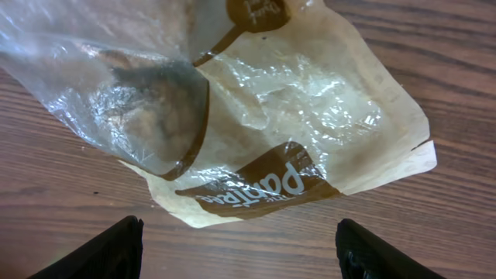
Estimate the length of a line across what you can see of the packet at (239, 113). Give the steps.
True size ≈ 15.0 cm
Edge pixels: (53, 113), (423, 113)
Size in pixels = 423 − 53 = 370 px
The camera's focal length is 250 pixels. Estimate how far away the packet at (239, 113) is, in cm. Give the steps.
Depth = focal length × true size / size in pixels = 250 × 15.0 / 370 = 10.1 cm
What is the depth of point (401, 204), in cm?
14.8
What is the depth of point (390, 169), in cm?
11.2
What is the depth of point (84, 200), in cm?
18.6
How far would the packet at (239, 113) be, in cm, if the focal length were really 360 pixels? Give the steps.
Depth = focal length × true size / size in pixels = 360 × 15.0 / 370 = 14.6 cm
